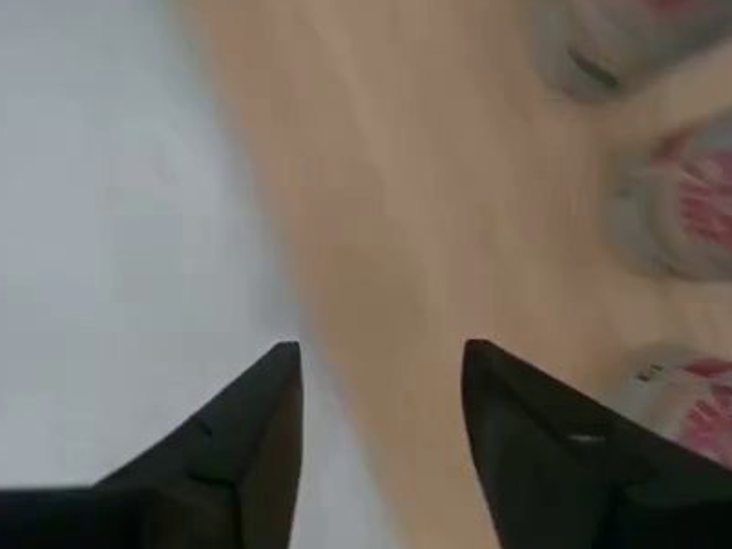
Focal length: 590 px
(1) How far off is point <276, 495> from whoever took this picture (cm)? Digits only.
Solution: 7.6
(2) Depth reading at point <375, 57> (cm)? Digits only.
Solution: 23.0
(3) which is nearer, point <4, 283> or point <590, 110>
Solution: point <590, 110>
